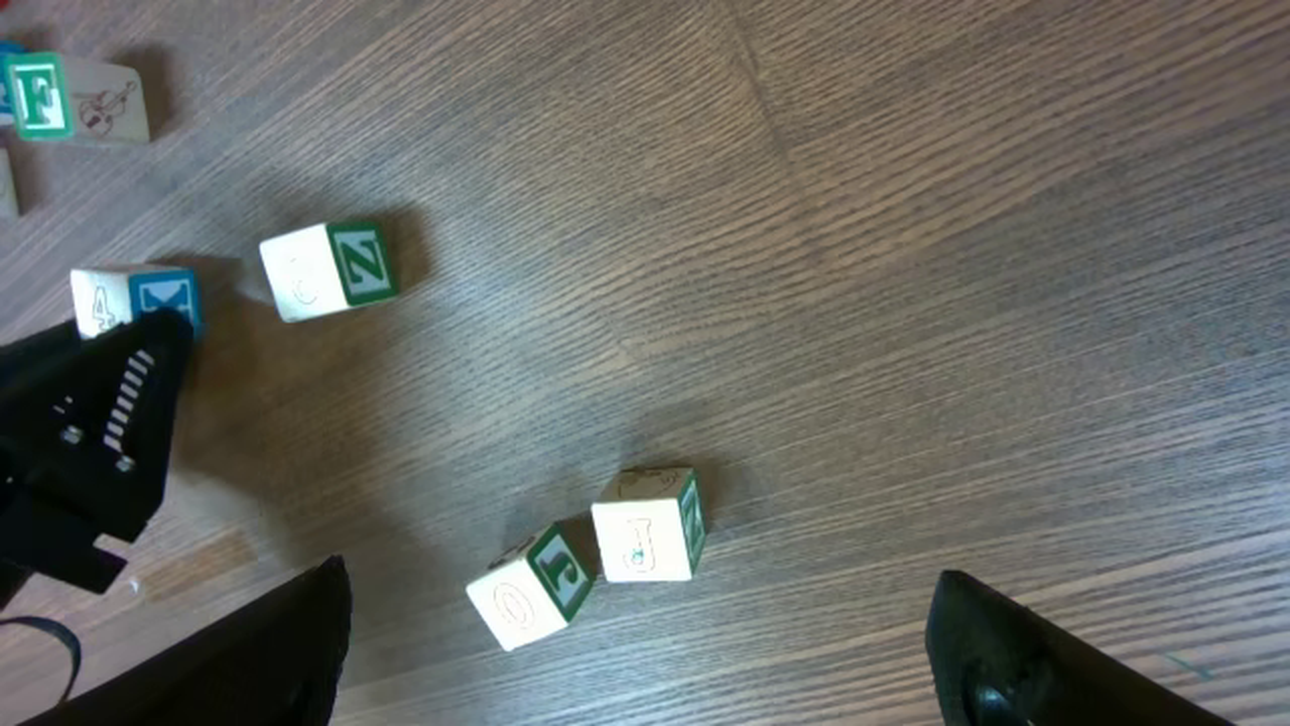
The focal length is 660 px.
Looking at the picture, what's the actual width of the green-lettered cube at pixel (531, 591)? Measure in cm.
approx. 4.0cm
From the ball cube at pixel (123, 291), how far is the green-lettered cube at pixel (531, 591)? Measure in cm.
approx. 19.5cm
